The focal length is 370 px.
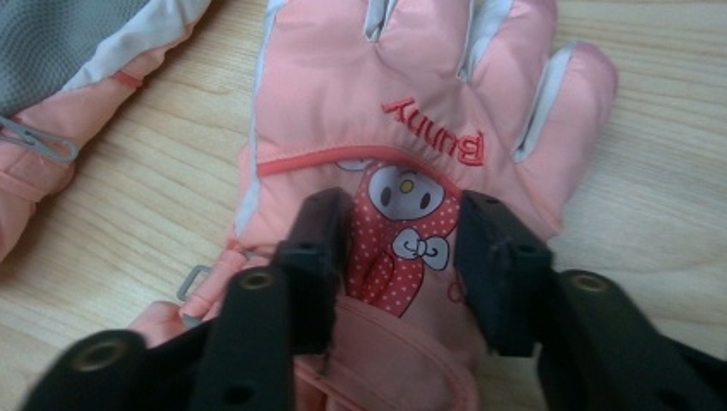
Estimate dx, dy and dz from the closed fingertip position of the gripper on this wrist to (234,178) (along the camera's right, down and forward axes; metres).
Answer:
(-0.059, -0.019, 0.032)

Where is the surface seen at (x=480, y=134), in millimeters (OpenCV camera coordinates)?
(32, -20, 101)

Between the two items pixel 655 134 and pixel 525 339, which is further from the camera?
pixel 655 134

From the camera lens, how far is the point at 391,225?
0.319 ft

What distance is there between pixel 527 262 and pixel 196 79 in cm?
15.4

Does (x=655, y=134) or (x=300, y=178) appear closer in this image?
(x=300, y=178)

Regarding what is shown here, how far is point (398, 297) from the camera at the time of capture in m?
0.092

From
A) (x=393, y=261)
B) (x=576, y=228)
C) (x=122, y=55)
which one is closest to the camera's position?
(x=393, y=261)

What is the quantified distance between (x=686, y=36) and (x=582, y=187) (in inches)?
2.75

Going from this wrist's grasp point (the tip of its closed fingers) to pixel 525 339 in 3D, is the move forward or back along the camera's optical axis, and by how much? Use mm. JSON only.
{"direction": "back", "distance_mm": 38}

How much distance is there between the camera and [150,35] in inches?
5.78

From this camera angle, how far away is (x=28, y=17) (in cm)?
13.4

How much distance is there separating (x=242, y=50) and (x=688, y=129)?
0.172 metres

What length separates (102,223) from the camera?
0.485 feet

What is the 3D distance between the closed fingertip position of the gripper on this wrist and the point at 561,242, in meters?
0.054

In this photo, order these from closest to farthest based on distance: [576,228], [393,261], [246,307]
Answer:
[246,307], [393,261], [576,228]

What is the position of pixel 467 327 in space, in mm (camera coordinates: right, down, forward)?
(26, 30, 91)

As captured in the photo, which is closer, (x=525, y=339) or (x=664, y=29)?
(x=525, y=339)

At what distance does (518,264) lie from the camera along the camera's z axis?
6.9 cm

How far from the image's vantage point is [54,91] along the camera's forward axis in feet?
0.444

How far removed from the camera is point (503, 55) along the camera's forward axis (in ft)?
0.350

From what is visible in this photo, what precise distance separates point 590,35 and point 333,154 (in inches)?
4.47

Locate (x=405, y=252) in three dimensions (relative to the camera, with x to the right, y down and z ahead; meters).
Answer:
(0.011, 0.012, 0.096)

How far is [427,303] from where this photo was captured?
0.092 meters

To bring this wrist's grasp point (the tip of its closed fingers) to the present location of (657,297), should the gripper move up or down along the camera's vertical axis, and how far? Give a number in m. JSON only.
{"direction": "down", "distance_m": 0.019}

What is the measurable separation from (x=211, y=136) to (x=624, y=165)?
15.3cm
